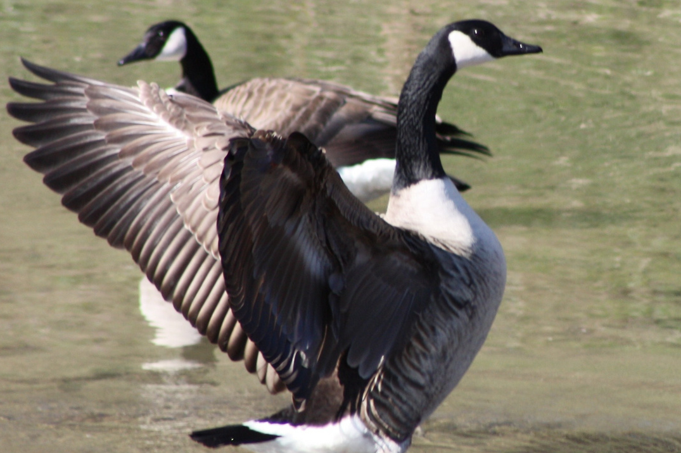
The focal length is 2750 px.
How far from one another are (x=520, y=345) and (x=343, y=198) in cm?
395

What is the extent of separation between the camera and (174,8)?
26561 millimetres

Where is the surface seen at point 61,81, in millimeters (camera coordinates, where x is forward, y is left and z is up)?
(9518, 963, 502)

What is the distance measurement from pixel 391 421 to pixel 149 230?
3.68ft

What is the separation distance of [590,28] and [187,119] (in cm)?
1687

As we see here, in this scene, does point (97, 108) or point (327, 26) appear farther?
point (327, 26)

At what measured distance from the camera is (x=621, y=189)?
653 inches

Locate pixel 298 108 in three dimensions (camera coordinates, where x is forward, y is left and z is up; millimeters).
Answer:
(14669, 226, 629)

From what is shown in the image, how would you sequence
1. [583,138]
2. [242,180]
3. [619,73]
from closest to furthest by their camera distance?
[242,180] → [583,138] → [619,73]

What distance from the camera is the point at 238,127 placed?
8854mm

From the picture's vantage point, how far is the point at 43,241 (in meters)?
14.2

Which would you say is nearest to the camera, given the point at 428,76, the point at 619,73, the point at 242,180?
the point at 242,180

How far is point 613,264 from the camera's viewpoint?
545 inches

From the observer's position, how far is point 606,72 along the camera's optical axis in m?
22.3

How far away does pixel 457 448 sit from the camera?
9667 mm

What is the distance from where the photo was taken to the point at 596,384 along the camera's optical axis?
10.8 meters

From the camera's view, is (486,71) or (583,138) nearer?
(583,138)

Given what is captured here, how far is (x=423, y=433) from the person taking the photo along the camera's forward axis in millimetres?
9995

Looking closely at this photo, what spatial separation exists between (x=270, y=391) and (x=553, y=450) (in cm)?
105

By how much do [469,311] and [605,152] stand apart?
31.9 feet

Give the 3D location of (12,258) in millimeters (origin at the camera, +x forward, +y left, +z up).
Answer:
(13667, 1626, -159)

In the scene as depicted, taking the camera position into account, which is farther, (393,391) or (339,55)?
(339,55)

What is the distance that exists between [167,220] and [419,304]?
3.32ft
